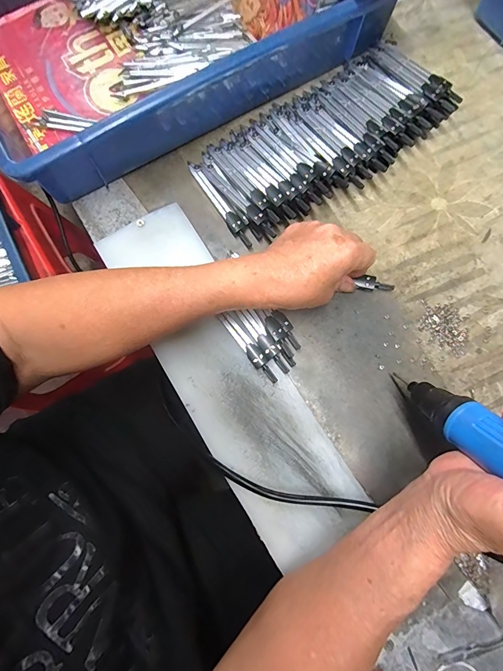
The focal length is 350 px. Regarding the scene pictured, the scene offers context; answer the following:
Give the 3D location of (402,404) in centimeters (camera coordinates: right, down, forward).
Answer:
(13.8, 6.3, 32.2)

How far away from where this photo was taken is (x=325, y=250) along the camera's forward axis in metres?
0.273

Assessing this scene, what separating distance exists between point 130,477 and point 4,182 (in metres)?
0.508

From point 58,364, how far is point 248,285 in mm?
150

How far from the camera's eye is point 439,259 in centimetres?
34.8

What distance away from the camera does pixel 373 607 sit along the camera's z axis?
22.1 cm

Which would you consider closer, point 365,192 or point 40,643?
point 40,643

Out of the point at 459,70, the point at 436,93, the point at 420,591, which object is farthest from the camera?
the point at 459,70

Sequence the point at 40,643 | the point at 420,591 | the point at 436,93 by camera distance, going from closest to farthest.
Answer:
the point at 40,643 < the point at 420,591 < the point at 436,93

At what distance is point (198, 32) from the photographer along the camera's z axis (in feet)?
1.226

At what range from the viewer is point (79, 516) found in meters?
0.234

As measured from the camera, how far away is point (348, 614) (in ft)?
0.736

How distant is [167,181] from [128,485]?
32.7 centimetres

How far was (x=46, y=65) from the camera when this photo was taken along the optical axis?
0.386 meters

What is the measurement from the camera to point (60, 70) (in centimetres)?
38.4

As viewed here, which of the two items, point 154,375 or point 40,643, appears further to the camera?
point 154,375

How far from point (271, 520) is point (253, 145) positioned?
0.354 m

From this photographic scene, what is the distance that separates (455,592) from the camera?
286 mm

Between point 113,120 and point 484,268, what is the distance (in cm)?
36.7

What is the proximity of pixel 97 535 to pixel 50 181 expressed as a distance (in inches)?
11.47

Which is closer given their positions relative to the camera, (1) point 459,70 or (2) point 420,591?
(2) point 420,591

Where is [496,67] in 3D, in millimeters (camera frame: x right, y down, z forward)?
(267, -293, 381)

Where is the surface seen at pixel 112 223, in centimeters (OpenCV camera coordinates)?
(-14.3, -11.6, 35.8)
